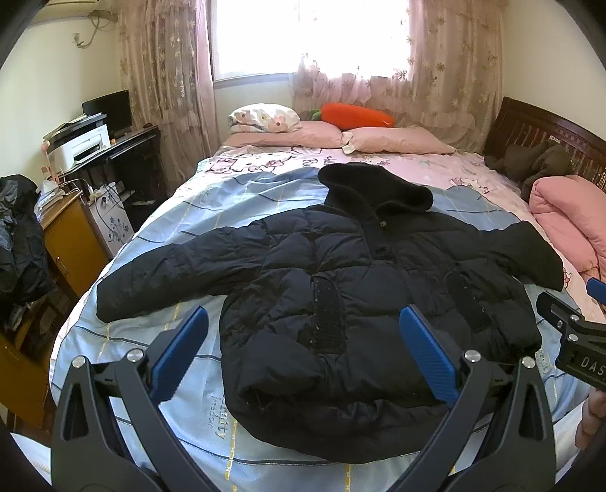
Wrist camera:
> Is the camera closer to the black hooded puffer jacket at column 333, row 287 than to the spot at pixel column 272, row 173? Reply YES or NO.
YES
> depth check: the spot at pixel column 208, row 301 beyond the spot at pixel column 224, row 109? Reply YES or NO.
NO
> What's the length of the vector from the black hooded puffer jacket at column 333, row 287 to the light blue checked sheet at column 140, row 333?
approx. 37.1 cm
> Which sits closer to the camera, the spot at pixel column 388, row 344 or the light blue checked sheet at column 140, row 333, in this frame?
the spot at pixel column 388, row 344
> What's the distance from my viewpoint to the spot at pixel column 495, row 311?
approx. 29.0 cm
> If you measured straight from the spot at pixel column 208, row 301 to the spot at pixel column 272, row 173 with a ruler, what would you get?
approx. 57.5 cm
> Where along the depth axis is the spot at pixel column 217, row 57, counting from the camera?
approx. 122.6 cm
